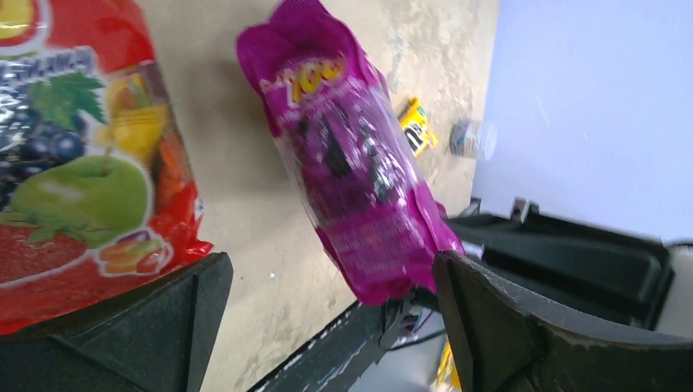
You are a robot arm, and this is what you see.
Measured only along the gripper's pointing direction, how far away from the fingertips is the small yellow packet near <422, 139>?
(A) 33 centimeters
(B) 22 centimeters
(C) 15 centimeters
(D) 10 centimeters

B

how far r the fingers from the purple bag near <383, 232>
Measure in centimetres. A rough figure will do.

3 centimeters

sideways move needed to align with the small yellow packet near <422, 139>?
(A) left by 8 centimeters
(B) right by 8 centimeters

B

